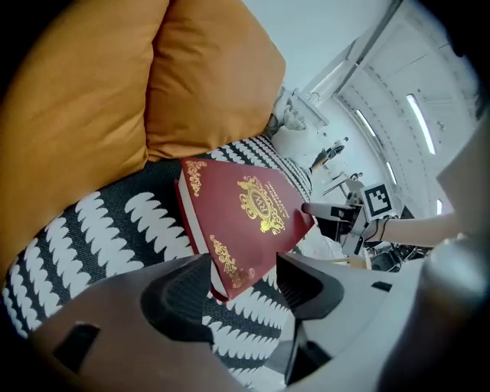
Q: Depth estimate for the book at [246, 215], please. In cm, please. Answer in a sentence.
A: The estimated depth of the book at [246, 215] from the camera is 15.1cm.
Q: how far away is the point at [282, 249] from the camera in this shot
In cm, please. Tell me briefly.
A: Measured from the camera, the point at [282, 249] is 15.4cm away.
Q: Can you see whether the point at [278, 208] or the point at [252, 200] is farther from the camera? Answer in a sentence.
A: Of the point at [278, 208] and the point at [252, 200], the more remote from the camera is the point at [278, 208].
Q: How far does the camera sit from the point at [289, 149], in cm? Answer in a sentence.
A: The point at [289, 149] has a depth from the camera of 45.6cm.
